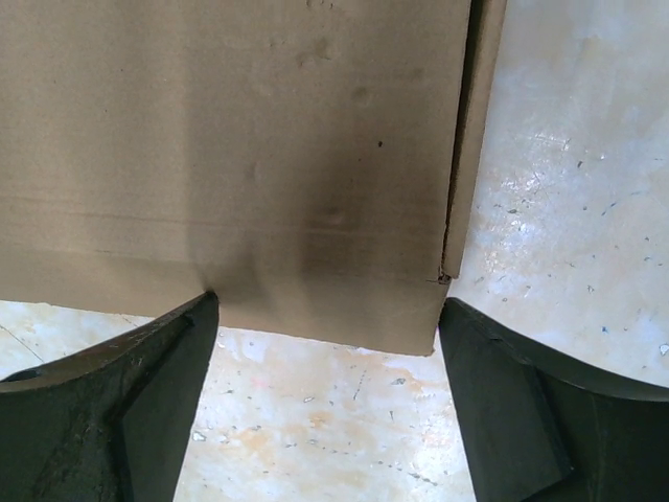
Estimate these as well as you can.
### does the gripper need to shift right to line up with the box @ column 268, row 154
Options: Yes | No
No

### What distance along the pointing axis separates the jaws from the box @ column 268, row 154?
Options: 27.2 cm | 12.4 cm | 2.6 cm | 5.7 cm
2.6 cm

